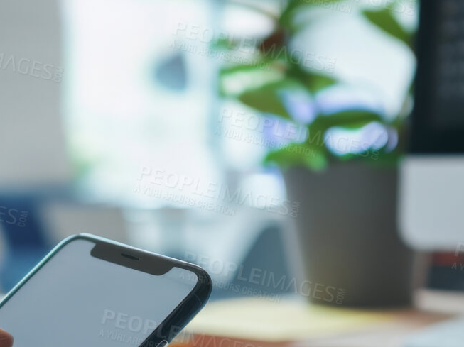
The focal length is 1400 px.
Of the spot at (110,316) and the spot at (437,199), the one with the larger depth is the spot at (437,199).
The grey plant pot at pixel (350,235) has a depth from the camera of 112.8 cm.
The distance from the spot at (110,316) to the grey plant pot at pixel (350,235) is 61.4 cm.
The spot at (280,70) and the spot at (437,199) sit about 19.4 cm from each other.
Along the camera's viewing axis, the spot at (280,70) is 113.0 cm out.
